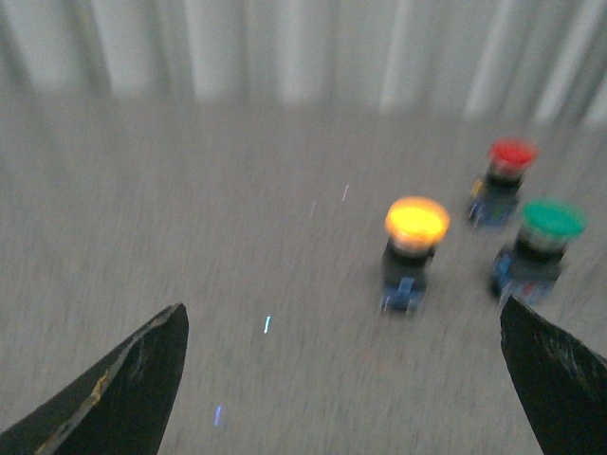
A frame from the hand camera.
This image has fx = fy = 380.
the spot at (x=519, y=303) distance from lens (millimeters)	93
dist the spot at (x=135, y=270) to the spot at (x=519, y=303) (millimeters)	283
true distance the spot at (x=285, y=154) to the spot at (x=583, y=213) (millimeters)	334
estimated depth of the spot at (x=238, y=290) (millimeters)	288
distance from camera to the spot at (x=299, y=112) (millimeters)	605
